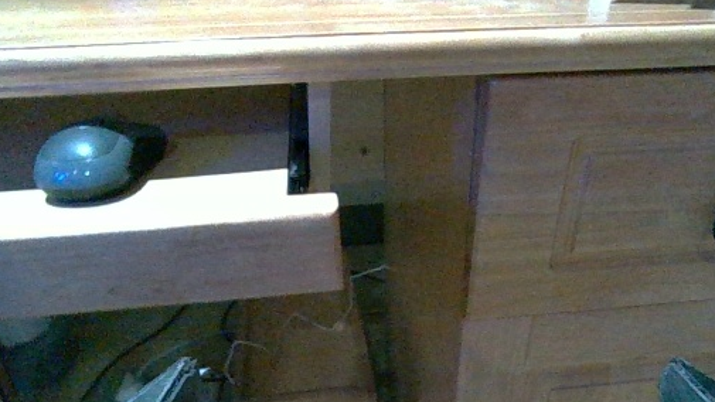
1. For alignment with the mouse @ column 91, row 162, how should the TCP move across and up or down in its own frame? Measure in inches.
Left by 6.4 inches, then down by 1.5 inches.
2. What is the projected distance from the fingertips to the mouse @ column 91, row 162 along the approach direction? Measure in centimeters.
20.8 centimeters.
